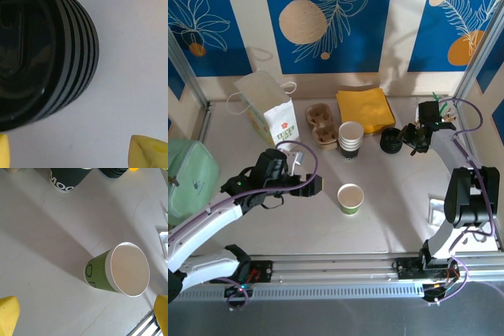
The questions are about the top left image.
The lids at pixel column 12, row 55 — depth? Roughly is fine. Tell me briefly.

Somewhere near 16 centimetres.

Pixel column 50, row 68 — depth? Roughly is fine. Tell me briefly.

Somewhere near 13 centimetres.

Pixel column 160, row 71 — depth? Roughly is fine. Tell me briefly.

Somewhere near 19 centimetres.

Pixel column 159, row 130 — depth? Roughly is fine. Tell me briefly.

Somewhere near 20 centimetres.

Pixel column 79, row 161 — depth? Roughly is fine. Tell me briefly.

Somewhere near 22 centimetres.

